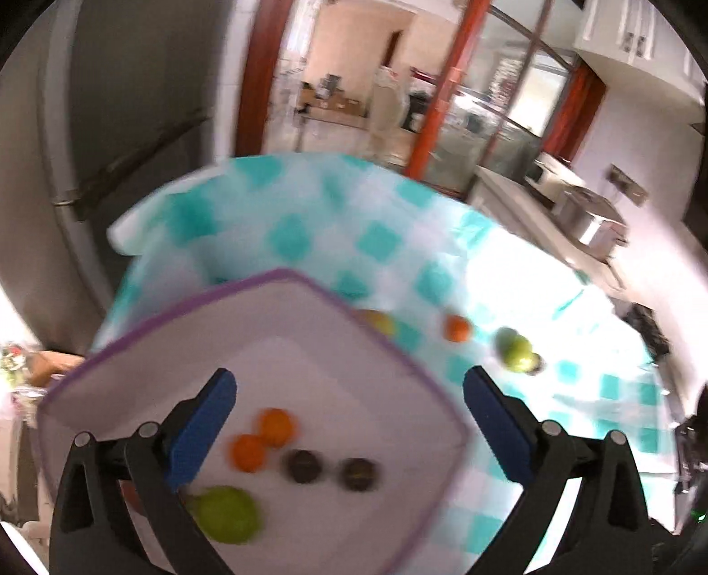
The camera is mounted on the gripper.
depth from camera for the spot at (535,337)
I need it in cm. Round it. Use a full sentence.
The spot at (535,337) lies at roughly 44 centimetres from the camera.
Which is nearer to the camera, would you say: the spot at (310,84) or the spot at (516,160)? Use a full sentence.
Between the spot at (310,84) and the spot at (516,160), the one that comes first in depth is the spot at (516,160).
For the spot at (404,385) and the spot at (407,298), whose distance to the camera is larger? Use a full sentence.
Of the spot at (404,385) and the spot at (407,298), the more distant from the viewpoint is the spot at (407,298).
I need the actual distance from the spot at (404,385) to the spot at (505,507), not the on-screen one. I need it in cm. Round it. Use a full sentence.
The spot at (404,385) and the spot at (505,507) are 26 centimetres apart.
From the spot at (516,160), how far is the spot at (407,298)? I need it in cm. Round it. Use a full sentence.
The actual distance between the spot at (516,160) and the spot at (407,298) is close to 142 centimetres.
